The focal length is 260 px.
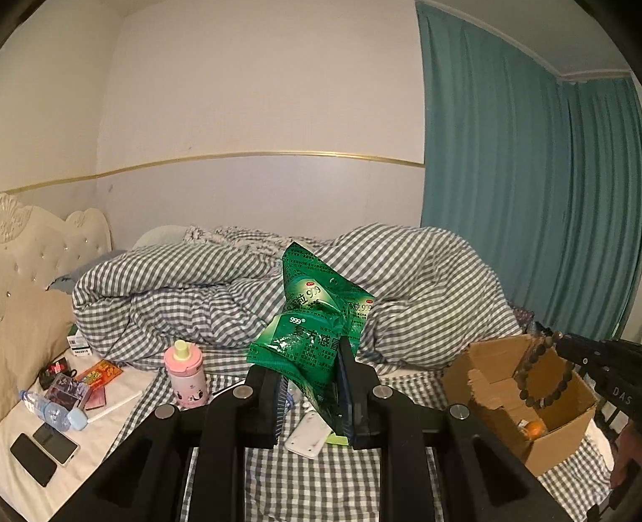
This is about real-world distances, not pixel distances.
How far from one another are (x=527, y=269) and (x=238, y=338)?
224.1 centimetres

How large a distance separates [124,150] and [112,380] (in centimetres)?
140.6

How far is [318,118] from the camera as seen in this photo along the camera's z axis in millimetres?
1222

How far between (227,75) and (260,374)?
1565mm

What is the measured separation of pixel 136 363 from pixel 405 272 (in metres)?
0.719

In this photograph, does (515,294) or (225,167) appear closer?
(225,167)

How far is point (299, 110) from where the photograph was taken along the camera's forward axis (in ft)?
3.945

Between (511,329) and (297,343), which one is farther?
(511,329)

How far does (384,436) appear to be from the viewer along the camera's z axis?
59mm

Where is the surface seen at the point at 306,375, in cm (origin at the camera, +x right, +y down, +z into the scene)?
(-0.5, 4.5, 9.6)

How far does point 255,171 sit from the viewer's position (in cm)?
128.4

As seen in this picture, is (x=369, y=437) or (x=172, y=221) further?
(x=172, y=221)

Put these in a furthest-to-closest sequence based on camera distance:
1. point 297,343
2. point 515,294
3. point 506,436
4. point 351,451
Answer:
point 515,294 → point 351,451 → point 506,436 → point 297,343

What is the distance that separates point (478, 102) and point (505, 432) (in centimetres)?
181.4

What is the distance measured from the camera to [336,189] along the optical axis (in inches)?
52.82

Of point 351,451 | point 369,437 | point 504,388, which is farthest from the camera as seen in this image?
point 504,388

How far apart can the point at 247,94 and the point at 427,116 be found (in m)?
1.020

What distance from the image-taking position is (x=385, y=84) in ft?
3.832

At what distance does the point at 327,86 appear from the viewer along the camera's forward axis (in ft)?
3.820

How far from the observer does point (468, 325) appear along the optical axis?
57.9 cm

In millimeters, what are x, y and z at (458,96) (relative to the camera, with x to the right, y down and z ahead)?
(877, -1059, 1225)

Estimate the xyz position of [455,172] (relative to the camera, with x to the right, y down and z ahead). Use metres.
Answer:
(0.841, -0.561, 1.392)

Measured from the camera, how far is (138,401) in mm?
409
